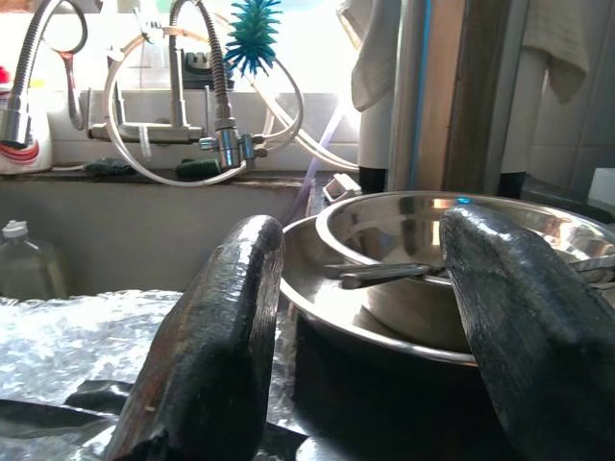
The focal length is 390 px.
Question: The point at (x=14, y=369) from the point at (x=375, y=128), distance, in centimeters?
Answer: 41.1

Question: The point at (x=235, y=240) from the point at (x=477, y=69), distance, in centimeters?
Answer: 33.9

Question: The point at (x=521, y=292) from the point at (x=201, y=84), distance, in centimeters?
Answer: 60.0

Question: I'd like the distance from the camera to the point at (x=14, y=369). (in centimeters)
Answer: 13.4

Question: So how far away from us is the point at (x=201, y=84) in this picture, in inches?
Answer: 22.9

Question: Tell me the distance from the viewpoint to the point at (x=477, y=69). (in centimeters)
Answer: 34.0

